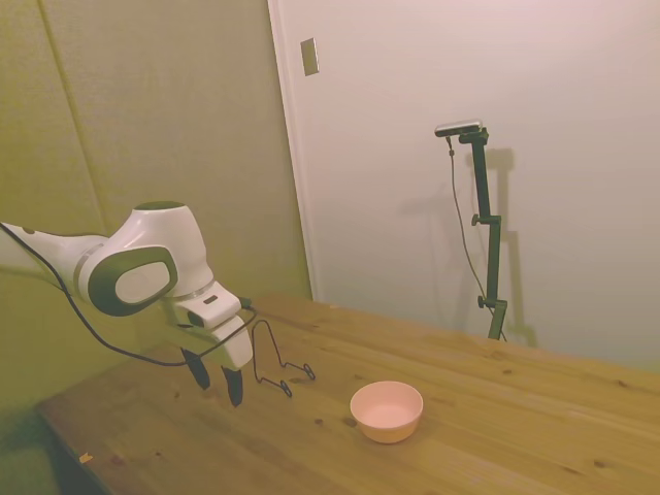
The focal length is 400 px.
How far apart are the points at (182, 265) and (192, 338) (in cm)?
14.4
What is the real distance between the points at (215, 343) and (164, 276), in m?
0.136
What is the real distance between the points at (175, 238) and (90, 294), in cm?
12.5
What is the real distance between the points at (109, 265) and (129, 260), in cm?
2.2
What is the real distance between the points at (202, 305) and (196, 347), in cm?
10.4
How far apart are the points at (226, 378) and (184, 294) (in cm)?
16.1
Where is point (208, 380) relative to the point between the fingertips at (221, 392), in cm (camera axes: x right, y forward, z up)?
-2.9, 2.6, 1.3
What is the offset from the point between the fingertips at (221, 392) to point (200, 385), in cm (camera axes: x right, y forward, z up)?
-4.0, 1.4, 0.8
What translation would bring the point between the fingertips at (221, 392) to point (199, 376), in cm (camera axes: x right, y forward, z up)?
-4.1, 0.9, 2.4
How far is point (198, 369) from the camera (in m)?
0.711
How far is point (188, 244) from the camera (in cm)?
57.5
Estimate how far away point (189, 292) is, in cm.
59.0
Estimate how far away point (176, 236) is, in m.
0.562
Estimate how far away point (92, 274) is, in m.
0.494
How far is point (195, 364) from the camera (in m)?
0.705
